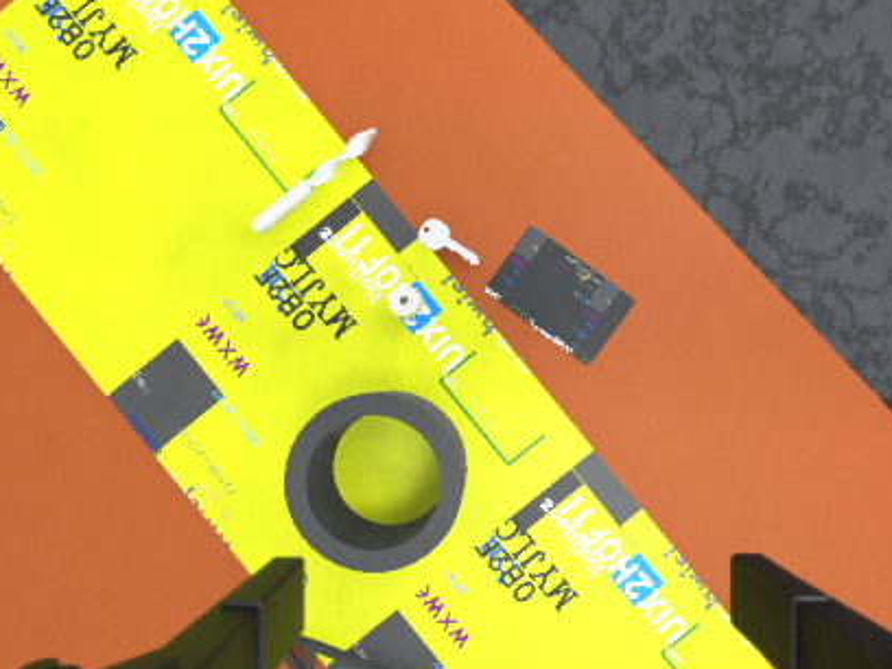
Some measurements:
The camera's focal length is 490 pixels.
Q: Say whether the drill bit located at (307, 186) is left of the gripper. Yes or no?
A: Yes.
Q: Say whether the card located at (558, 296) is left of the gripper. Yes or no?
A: No.
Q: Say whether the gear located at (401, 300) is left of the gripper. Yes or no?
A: Yes.
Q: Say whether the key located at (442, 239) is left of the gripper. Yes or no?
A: Yes.
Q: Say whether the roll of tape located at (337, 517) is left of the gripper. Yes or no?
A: Yes.
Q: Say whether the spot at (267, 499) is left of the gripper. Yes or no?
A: Yes.
